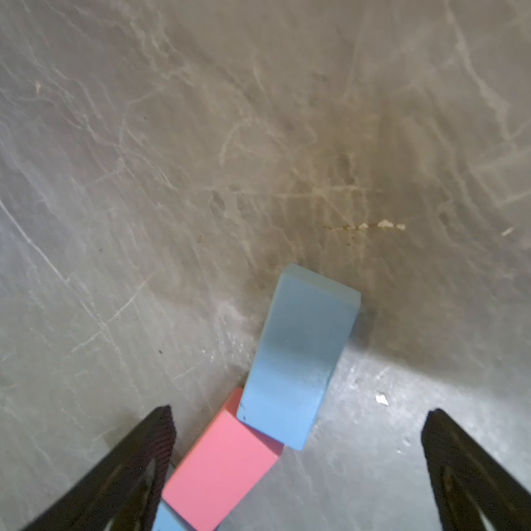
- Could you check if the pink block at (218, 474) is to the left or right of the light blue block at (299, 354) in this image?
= left
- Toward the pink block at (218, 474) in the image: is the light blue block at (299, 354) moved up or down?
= down
